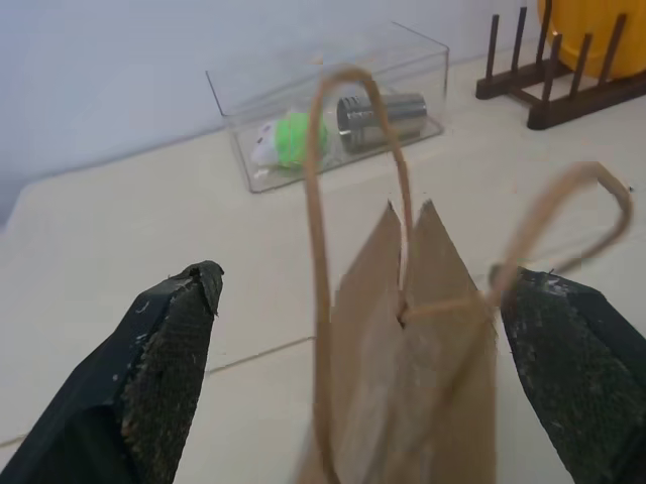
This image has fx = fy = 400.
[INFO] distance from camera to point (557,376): 0.076 m
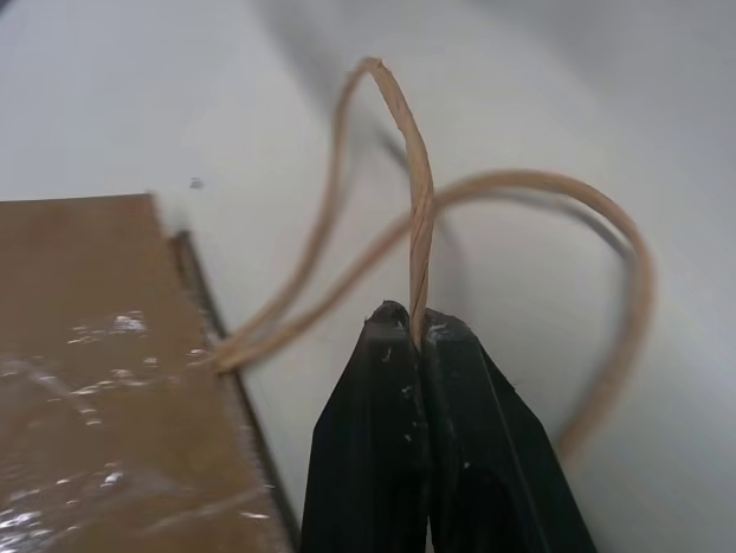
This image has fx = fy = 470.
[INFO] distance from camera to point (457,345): 0.079 m
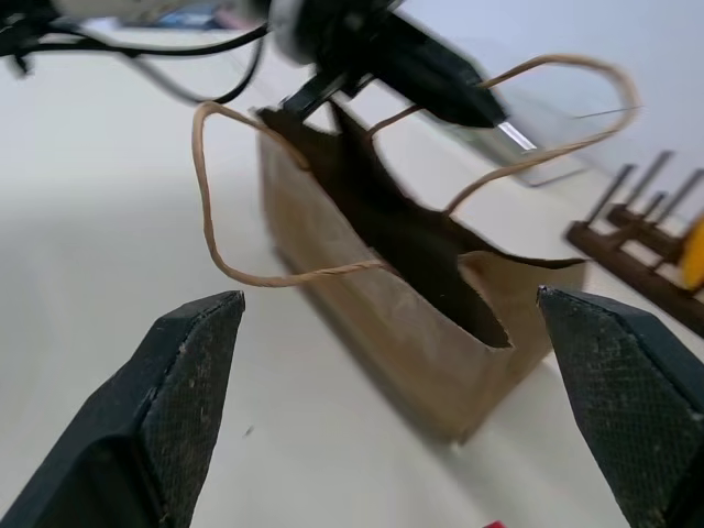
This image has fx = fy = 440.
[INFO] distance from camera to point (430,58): 0.207 m
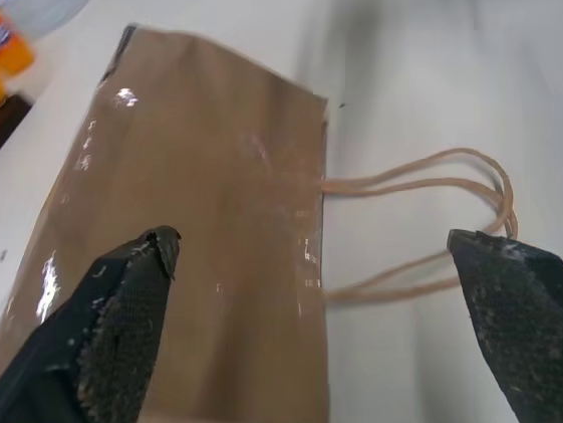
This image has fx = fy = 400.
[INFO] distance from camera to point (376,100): 0.272 m
